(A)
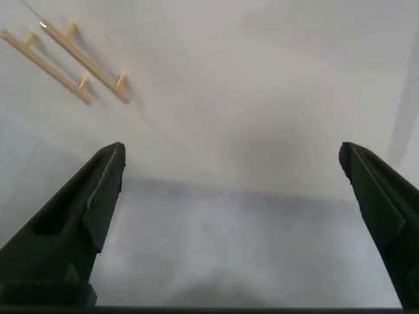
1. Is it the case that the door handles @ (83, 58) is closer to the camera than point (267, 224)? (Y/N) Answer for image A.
Y
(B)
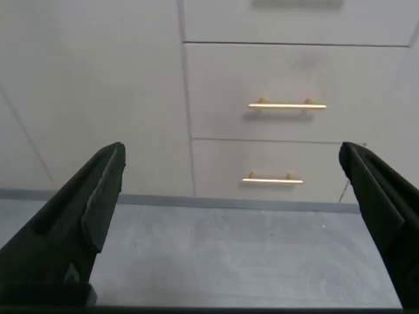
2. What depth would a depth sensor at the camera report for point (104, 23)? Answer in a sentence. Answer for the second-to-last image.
Point (104, 23) sits 32.9 cm from the camera.
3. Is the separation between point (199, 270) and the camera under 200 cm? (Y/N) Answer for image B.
Y
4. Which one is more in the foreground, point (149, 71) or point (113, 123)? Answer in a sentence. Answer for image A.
In the depth comparison of point (149, 71) and point (113, 123), the closer one is point (149, 71).
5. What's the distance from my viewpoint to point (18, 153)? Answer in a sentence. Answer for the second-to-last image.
Point (18, 153) appears at a camera distance of 78.4 cm.
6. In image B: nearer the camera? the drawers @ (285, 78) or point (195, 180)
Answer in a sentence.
Checking the drawers @ (285, 78) against point (195, 180), the one with less depth is the drawers @ (285, 78).
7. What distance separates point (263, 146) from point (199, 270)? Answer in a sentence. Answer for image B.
Point (263, 146) and point (199, 270) are 37.5 cm apart.
